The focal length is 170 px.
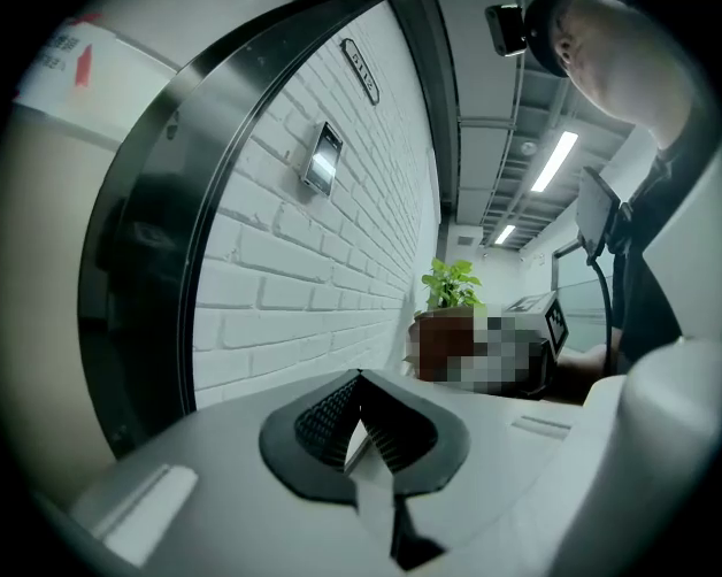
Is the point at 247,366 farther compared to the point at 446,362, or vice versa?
the point at 247,366

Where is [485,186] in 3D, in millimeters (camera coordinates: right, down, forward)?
(1958, -1599, 2152)

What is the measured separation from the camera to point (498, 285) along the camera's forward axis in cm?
435.7

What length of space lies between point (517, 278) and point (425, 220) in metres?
4.691

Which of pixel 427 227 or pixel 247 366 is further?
pixel 427 227

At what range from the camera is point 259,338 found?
272 mm

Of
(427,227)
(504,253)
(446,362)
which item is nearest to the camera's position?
(446,362)

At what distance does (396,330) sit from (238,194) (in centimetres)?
119.5

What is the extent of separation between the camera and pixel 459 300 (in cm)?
140.1

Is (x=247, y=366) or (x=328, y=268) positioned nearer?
(x=247, y=366)

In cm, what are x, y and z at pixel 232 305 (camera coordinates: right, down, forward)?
(-19.1, 2.5, 22.5)

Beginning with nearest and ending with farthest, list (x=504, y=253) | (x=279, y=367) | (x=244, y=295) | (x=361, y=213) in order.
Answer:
(x=244, y=295) → (x=279, y=367) → (x=361, y=213) → (x=504, y=253)

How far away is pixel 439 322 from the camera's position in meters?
0.159

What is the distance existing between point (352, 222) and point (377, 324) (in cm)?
51.8

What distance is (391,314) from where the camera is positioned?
103.2cm

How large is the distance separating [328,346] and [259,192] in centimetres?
40.5

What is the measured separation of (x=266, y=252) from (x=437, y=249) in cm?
380.4

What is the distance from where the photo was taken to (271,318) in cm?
29.3

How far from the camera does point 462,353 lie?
0.144 metres

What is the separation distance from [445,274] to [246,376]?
1541mm

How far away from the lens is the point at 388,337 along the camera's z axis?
105.8cm

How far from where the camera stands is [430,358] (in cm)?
15.7

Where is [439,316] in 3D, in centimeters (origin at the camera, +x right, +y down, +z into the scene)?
(7.8, 2.8, 16.2)
